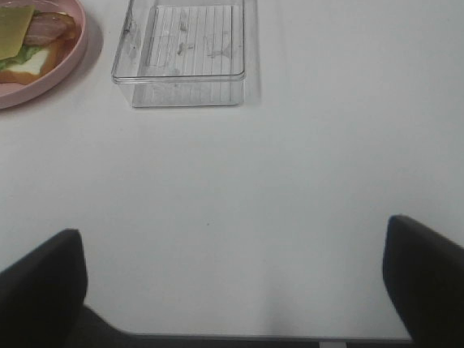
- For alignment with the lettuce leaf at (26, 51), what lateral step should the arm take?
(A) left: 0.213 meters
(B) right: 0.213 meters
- (A)
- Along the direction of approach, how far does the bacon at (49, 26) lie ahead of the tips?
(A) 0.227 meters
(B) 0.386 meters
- (B)
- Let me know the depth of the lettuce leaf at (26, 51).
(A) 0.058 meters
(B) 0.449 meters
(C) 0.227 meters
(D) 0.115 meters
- (B)
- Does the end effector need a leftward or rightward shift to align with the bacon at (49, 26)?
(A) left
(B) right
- (A)
